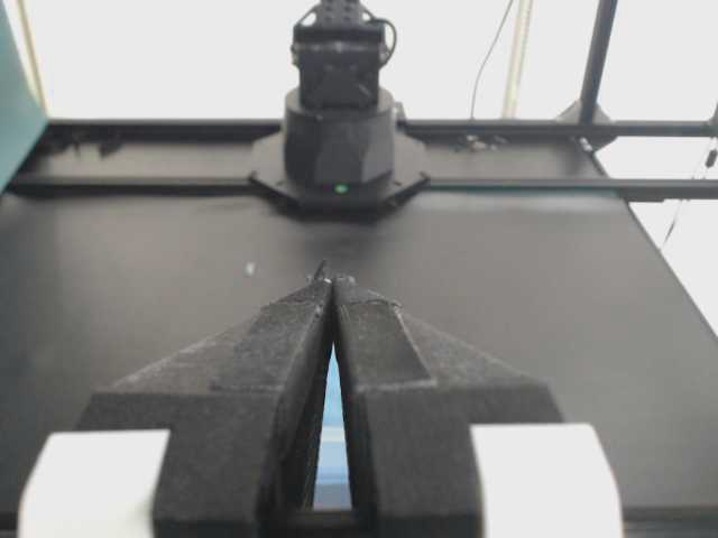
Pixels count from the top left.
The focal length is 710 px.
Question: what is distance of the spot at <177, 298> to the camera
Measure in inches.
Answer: 25.9 in

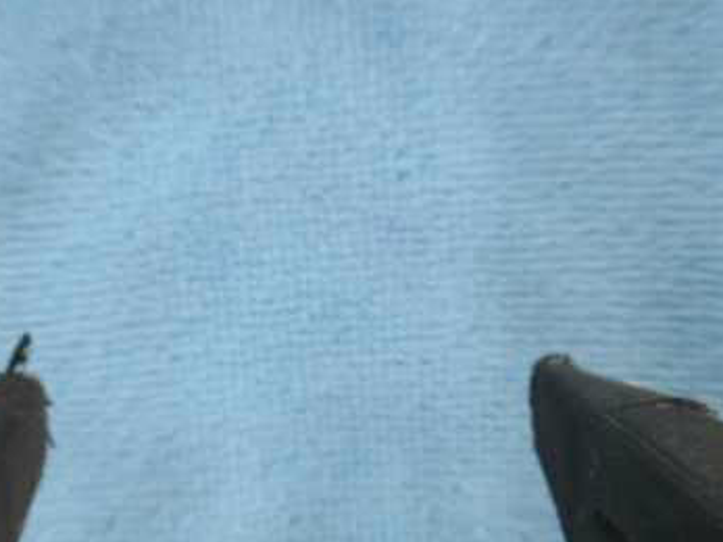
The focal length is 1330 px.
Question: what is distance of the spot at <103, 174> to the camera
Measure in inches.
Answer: 8.3 in

